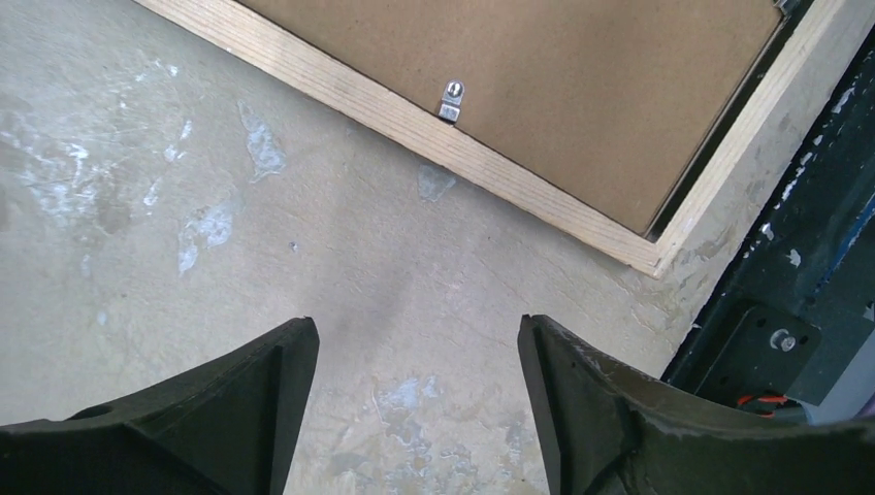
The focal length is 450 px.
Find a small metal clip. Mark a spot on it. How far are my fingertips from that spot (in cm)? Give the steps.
Where the fingertips would meet: at (420, 326), depth ≈ 14.8 cm
Small metal clip: at (454, 92), depth ≈ 17.4 cm
Forward = object depth - fingertip depth = 17.4 - 14.8 = 2.6 cm
Right of the fingertips ≈ 1.2 cm
Down from the fingertips ≈ -8.7 cm
Distance = sqrt(forward^2 + right^2 + down^2) = sqrt(2.6^2 + 1.2^2 + (-8.7)^2) = 9.2 cm
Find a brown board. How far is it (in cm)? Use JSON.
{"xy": [603, 79], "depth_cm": 18.5}
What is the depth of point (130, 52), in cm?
15.1
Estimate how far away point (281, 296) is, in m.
0.193
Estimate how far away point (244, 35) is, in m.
0.141
